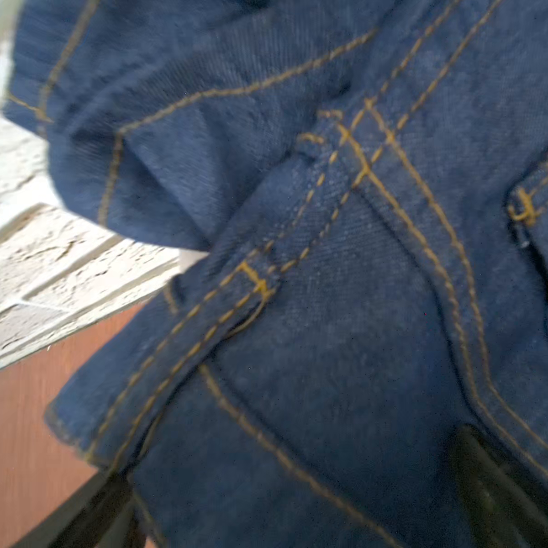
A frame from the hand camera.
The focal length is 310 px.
The TCP, moving up or down in the tool frame to center on the dark blue jeans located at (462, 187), needs to go 69 mm up.
The lateral correction needed for the dark blue jeans is to the right.
Along the gripper's pointing direction, the dark blue jeans lie ahead of the fingertips by 21 mm.
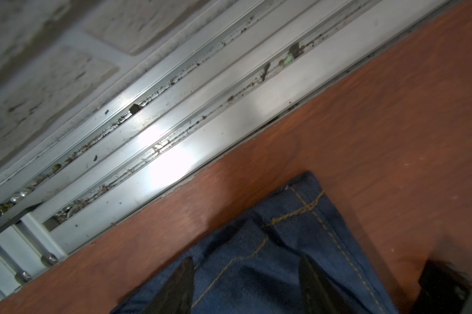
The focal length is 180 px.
Along the gripper's pointing direction, the jeans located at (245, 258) lie ahead of the fingertips by 7 mm.
